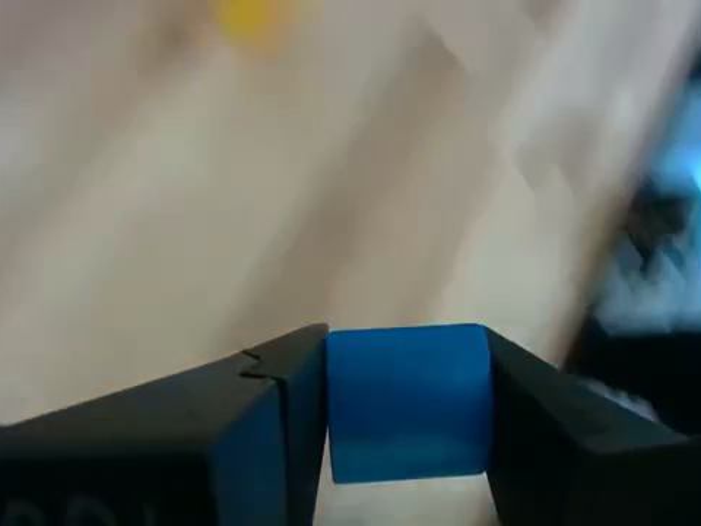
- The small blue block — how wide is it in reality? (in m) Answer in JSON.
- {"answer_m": 0.029}
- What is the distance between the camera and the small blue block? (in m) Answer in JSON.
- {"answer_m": 0.084}
